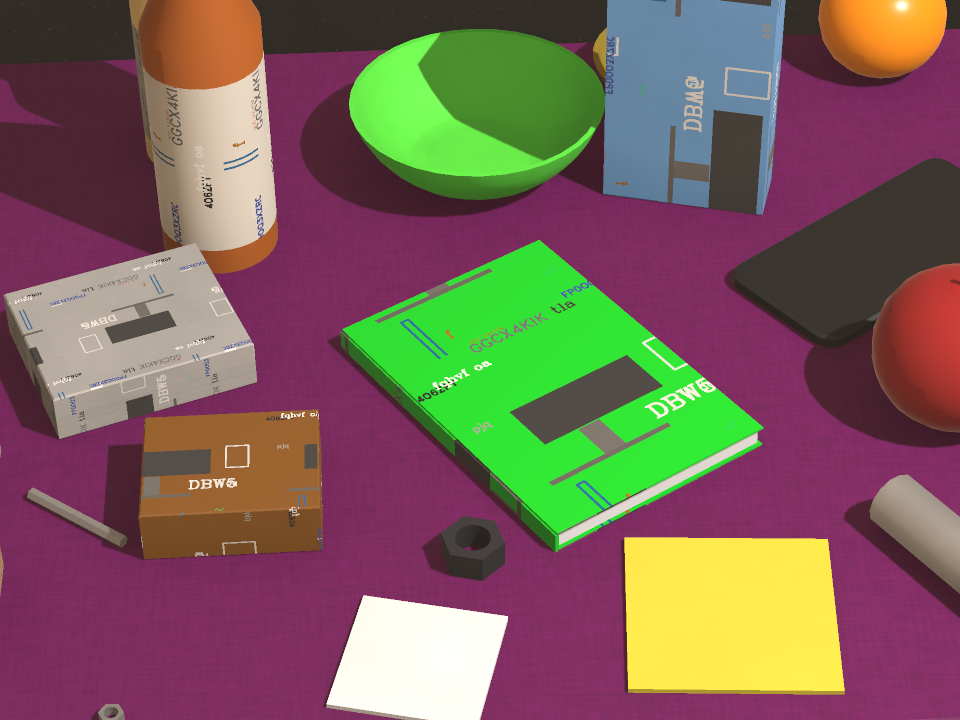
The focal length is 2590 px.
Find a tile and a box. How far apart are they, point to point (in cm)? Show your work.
Tile: at (731, 616), depth ≈ 114.7 cm
Box: at (231, 484), depth ≈ 117.8 cm
Difference in the image plane ≈ 23.1 cm
Depth difference = 117.8 − 114.7 = 3.1 cm
Distance = √(difference in the image plane² + depth difference²) = √(23.1² + 3.1²) = 23.3 cm
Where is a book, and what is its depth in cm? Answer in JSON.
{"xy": [550, 393], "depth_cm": 124.8}
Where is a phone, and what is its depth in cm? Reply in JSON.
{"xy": [858, 255], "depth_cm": 133.0}
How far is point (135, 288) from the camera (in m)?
1.290
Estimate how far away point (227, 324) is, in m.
1.268
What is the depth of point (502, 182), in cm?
133.9
